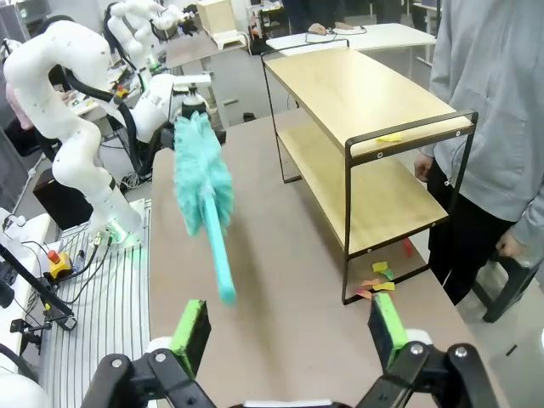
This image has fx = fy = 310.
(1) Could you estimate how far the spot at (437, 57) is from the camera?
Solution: Approx. 686 mm
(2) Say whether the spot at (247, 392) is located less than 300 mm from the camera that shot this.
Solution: No
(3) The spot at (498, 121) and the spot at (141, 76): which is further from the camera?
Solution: The spot at (141, 76)
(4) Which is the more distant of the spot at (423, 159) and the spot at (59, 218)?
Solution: The spot at (59, 218)
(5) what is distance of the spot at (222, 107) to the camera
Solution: Approx. 2405 mm
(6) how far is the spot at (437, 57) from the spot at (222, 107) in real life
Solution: Approx. 1968 mm
